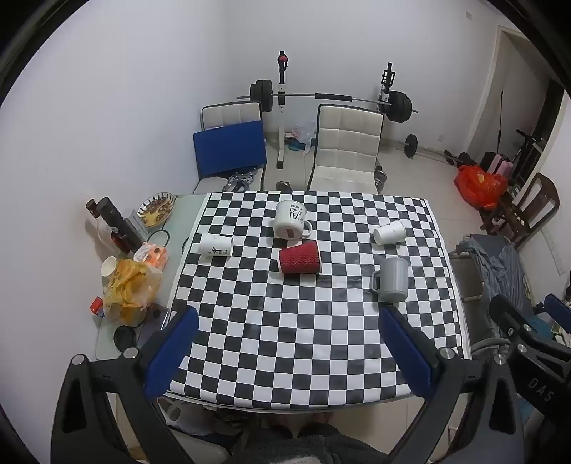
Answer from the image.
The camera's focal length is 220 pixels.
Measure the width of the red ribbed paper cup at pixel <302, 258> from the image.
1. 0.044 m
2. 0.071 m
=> 2.
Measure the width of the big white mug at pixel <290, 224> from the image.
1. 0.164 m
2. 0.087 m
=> 2.
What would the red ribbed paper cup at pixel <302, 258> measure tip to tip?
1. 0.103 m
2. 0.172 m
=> 1.
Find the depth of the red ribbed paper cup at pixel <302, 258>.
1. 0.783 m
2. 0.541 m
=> 2.
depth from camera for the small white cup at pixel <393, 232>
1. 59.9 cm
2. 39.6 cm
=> 1.
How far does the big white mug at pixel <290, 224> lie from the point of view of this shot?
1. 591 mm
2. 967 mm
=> 1.
